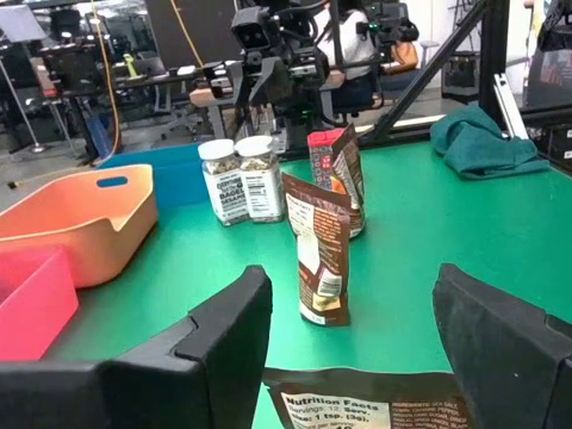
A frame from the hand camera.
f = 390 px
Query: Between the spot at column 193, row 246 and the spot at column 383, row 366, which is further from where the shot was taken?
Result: the spot at column 193, row 246
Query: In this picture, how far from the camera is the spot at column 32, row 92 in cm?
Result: 420.1 centimetres
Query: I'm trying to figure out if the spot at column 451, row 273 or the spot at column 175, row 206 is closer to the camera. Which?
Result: the spot at column 451, row 273
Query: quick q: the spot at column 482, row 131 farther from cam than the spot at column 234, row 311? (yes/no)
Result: yes
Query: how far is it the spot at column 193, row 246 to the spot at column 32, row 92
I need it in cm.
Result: 468.0 centimetres
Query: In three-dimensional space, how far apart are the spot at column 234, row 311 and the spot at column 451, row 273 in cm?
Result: 5.5 centimetres
